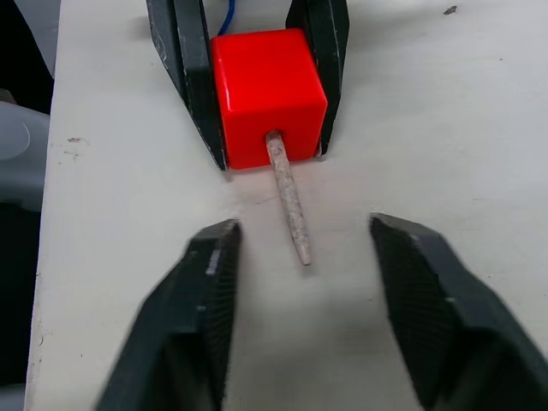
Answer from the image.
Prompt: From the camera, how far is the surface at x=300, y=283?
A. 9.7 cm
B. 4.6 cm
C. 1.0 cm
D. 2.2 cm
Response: A.

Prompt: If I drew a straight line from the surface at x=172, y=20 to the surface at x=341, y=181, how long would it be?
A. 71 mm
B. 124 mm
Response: A.

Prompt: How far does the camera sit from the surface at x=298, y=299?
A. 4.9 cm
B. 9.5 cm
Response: B.

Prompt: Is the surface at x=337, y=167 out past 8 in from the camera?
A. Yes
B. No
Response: B.

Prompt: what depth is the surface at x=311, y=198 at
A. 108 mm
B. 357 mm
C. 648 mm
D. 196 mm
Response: A.

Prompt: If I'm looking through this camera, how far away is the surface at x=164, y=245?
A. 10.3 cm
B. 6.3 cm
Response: A.

